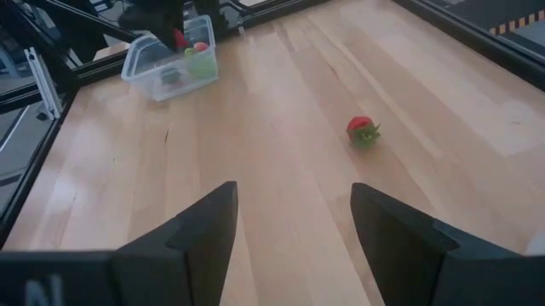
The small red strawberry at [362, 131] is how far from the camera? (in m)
~0.328 metres
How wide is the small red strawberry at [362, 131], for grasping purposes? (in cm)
~3.7 centimetres
